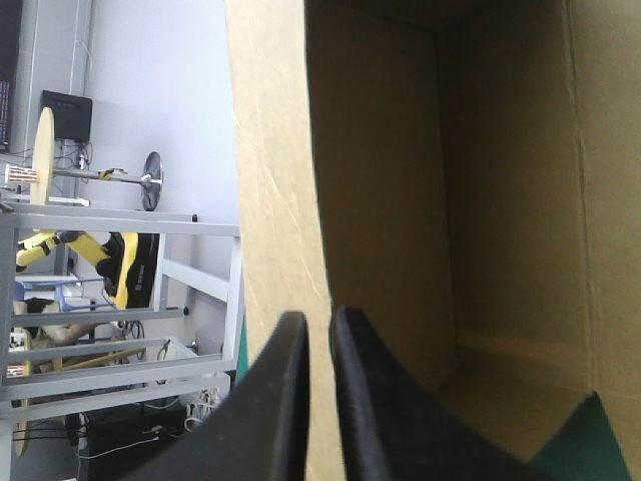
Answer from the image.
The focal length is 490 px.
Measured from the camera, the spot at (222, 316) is 2.8 meters away.
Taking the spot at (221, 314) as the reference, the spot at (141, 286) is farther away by 0.6 meters.
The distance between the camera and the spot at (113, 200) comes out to 4.3 meters.
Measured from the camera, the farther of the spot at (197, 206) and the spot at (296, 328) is the spot at (197, 206).
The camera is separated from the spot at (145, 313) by 3.3 meters.
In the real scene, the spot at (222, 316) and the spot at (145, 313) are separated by 0.8 meters, point to point.
